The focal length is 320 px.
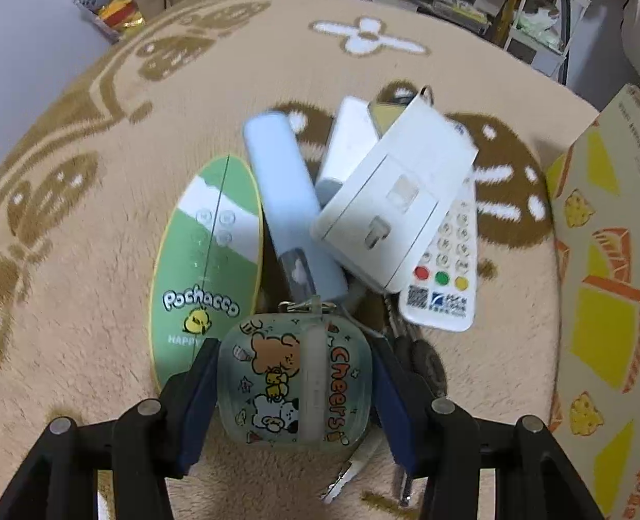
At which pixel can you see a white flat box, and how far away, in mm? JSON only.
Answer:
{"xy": [398, 195], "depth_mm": 144}

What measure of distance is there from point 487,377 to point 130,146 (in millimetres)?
276

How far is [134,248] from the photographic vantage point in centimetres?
16.0

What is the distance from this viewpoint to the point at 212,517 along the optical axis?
0.11 m

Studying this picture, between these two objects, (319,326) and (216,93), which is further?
(216,93)

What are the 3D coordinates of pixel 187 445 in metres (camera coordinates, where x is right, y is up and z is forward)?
(-0.032, -0.046, 0.065)

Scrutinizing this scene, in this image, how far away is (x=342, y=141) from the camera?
16.6cm

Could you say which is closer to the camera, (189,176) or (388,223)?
(388,223)

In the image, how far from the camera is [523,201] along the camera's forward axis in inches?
7.59

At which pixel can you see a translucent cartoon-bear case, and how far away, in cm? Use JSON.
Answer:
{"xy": [294, 385], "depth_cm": 10.0}

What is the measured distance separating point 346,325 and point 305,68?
0.21 meters

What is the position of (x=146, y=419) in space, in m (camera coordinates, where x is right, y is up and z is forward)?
(-0.043, -0.040, 0.064)

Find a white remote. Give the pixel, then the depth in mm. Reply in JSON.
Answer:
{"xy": [447, 277], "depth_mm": 155}

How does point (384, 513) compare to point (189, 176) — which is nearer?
point (384, 513)

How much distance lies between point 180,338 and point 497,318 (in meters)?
0.17

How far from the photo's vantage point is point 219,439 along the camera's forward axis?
0.426 feet

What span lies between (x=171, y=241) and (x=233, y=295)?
0.05 m

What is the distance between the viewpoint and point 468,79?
0.791 ft

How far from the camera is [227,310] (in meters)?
0.15

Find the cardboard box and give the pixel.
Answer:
(624, 319)

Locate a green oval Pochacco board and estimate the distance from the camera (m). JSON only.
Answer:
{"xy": [207, 261], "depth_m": 0.155}

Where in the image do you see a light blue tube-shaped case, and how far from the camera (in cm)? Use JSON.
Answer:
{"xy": [289, 205], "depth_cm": 15.3}

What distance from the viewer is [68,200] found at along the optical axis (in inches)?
6.80
